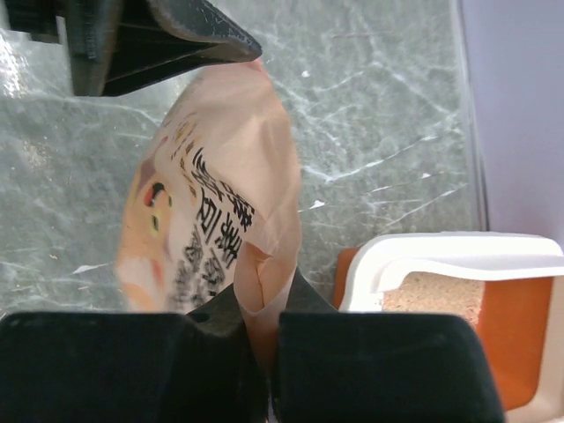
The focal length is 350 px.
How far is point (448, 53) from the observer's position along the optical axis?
0.547 meters

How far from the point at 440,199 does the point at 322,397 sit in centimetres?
59.9

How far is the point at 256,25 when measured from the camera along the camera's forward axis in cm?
43.2

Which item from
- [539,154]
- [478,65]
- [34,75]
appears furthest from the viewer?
[478,65]

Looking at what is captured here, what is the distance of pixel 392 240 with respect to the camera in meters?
0.408

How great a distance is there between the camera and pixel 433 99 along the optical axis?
546mm

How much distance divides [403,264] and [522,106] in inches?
13.36

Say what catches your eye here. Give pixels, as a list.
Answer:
- peach-pink bag (211,194)

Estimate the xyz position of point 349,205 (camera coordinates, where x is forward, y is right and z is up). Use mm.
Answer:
(510, 89, 6)

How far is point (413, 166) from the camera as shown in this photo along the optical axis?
0.546 metres

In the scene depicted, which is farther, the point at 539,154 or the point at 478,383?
the point at 539,154

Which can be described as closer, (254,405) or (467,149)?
(254,405)

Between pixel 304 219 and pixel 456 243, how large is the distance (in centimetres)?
20.1

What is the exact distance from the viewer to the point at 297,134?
468 mm

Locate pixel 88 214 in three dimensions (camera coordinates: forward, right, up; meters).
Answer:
(0.386, -0.224, -0.005)

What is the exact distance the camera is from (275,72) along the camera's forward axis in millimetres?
447

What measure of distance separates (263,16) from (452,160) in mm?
373

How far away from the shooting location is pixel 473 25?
21.95 inches
